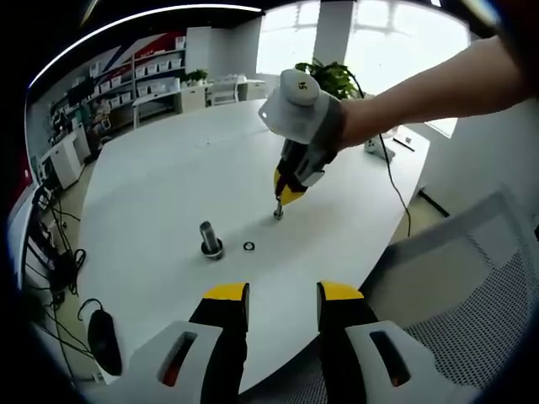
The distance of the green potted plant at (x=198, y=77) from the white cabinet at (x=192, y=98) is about 25.5 in.
